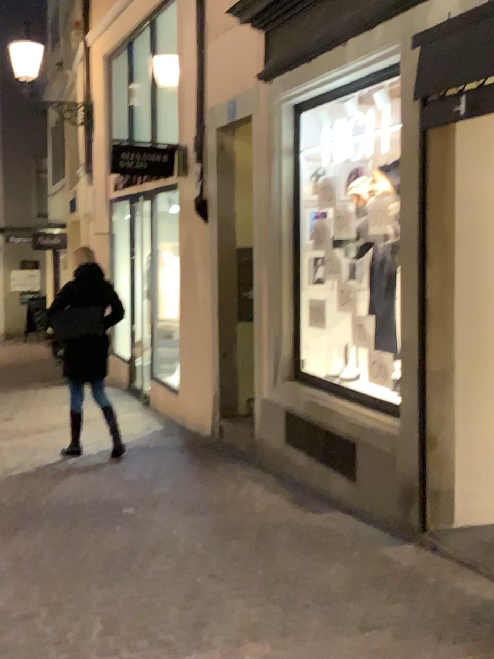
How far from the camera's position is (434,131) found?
13.6ft

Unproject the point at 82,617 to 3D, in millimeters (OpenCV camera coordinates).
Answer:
(-679, 1188, 3551)

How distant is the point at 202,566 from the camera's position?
4135 millimetres

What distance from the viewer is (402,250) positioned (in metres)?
4.29

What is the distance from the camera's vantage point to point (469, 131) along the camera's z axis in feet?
14.3

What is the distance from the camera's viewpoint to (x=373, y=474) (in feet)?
15.9

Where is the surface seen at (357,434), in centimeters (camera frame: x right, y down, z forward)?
(65, 61, 500)

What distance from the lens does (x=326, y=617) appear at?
3466mm

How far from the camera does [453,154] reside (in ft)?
14.1

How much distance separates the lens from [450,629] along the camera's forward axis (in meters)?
3.30

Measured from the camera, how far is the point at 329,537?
4513 millimetres
